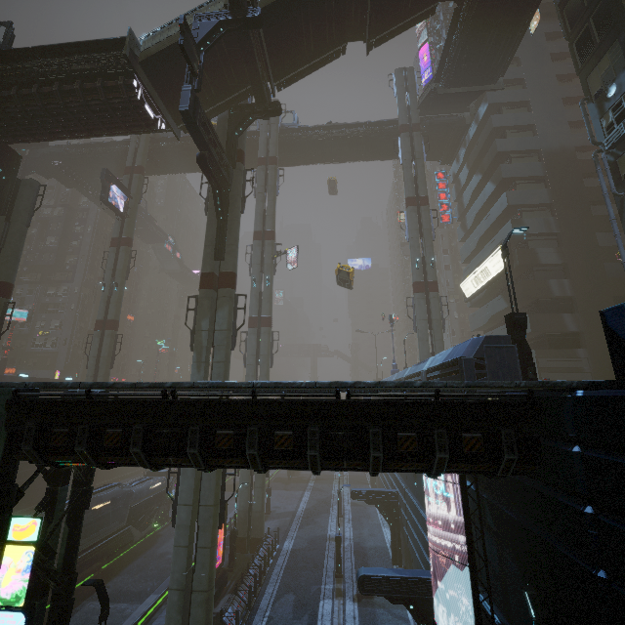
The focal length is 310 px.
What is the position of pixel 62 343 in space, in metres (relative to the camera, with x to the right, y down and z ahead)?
(-41.44, 5.11, 51.91)

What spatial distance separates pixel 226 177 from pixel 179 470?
17.0 meters

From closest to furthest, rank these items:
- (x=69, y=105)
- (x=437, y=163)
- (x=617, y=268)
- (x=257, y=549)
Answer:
(x=69, y=105)
(x=257, y=549)
(x=617, y=268)
(x=437, y=163)

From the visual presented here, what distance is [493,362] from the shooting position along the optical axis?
11531 millimetres

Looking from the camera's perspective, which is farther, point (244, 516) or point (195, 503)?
point (244, 516)

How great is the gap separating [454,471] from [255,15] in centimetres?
2167

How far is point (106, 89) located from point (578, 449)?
25.2 metres

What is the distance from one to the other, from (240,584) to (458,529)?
1649 centimetres

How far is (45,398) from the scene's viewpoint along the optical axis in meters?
7.54

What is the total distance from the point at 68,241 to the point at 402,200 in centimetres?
7293

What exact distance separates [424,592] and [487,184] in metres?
35.0

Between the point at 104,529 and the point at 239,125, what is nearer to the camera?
the point at 239,125

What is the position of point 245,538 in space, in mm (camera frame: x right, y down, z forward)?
(-5275, 17826, 24641)

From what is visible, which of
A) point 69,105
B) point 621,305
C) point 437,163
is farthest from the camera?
point 437,163

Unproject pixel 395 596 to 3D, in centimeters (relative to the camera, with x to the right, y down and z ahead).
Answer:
(330, 1120, 1234)

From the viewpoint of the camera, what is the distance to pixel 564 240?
90.9ft

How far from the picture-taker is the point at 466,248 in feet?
127

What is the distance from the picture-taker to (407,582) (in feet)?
40.8

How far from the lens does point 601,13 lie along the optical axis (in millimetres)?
18031

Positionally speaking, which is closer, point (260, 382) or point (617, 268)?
point (260, 382)

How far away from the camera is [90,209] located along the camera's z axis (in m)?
58.6

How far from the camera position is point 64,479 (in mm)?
10070

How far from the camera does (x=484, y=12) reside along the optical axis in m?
22.1
